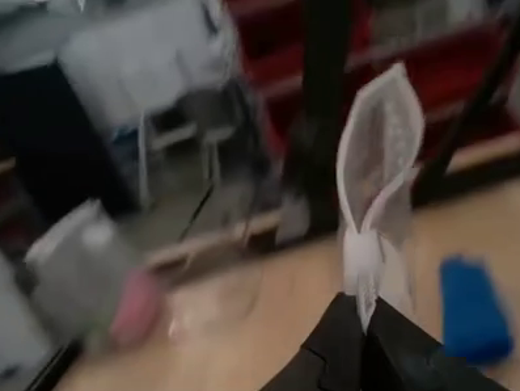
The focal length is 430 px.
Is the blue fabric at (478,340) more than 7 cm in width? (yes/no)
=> No
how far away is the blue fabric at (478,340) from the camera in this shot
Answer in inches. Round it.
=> 12 in
